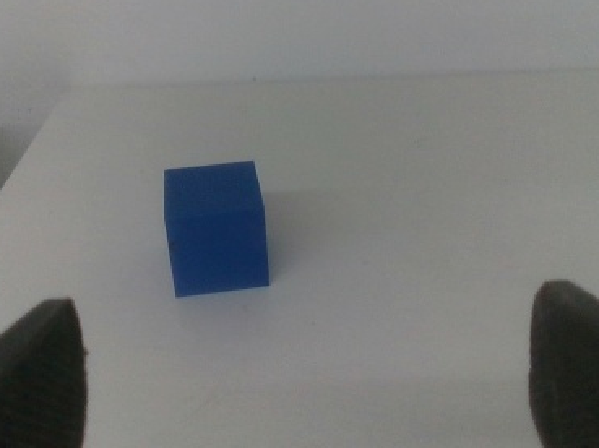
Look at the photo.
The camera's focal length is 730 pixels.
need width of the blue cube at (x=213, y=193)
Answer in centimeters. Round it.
5cm

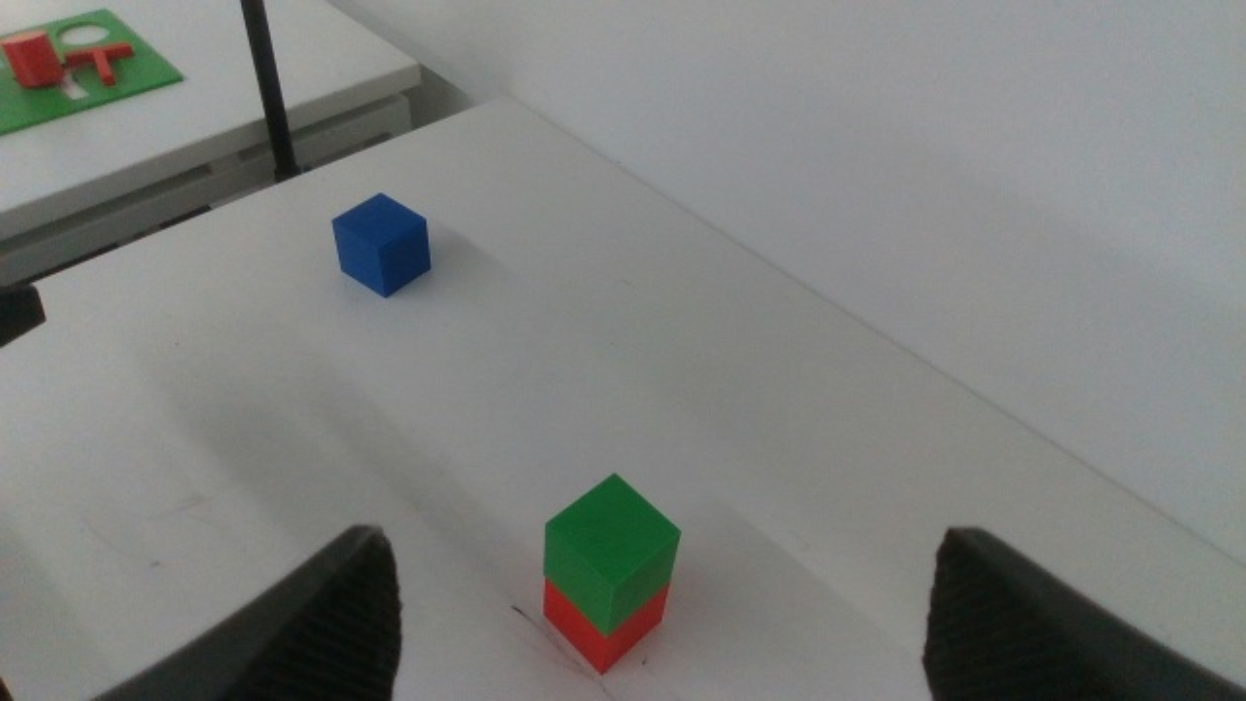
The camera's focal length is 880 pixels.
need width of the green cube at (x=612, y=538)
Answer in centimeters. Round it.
7cm

